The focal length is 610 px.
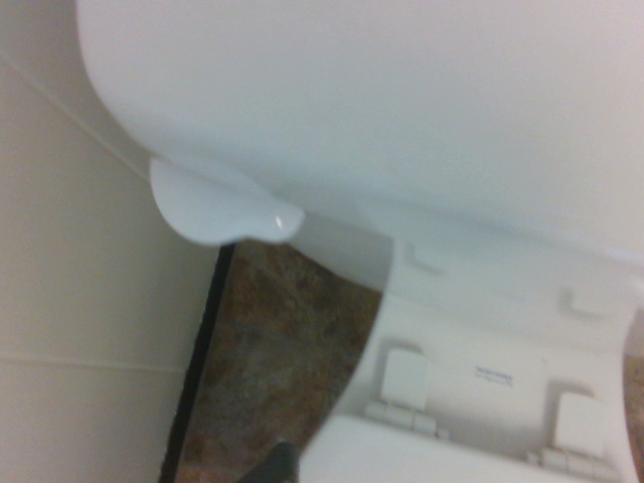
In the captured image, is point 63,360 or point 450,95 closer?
point 450,95

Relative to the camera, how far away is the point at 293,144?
0.231m

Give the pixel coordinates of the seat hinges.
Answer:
(405, 383)

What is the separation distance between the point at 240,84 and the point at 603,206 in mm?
136

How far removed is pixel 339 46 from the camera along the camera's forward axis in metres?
0.219

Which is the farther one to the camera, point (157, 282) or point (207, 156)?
point (157, 282)

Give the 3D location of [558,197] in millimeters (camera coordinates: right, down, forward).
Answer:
(82, -16, 212)

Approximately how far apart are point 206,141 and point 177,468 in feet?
2.630

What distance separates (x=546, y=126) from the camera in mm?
208

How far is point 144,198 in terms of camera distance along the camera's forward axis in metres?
0.670

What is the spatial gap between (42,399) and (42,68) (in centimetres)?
28.7

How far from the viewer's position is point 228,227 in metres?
0.288

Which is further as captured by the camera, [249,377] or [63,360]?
[249,377]

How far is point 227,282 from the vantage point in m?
0.998

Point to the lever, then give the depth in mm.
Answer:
(224, 213), 287 mm

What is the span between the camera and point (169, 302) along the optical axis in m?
0.780

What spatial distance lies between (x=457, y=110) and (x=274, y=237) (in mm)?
109

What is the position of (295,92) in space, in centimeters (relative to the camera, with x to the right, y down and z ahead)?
(-1.0, -5.6, 22.5)

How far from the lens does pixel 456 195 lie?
0.219 metres
